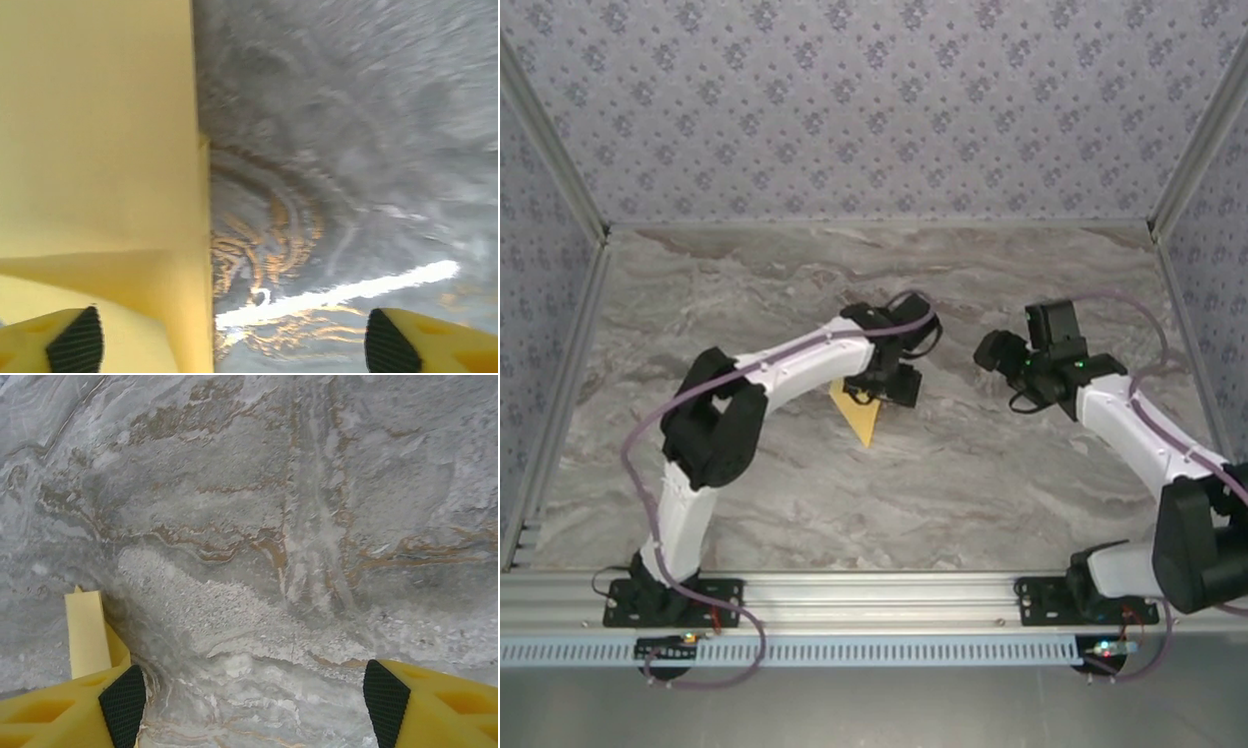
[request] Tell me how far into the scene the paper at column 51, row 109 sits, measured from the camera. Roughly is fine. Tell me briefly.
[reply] Maybe 116 millimetres.
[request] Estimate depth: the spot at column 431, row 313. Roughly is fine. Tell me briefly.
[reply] Looks like 139 millimetres.
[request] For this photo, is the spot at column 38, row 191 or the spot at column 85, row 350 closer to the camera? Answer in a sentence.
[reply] The spot at column 85, row 350 is nearer the lens.
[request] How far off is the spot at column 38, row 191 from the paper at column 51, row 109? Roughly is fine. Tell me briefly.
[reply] Roughly 26 millimetres.
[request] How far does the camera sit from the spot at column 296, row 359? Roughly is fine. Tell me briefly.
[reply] 142 millimetres or so.
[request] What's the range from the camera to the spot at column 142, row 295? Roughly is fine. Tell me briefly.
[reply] Maybe 132 millimetres.
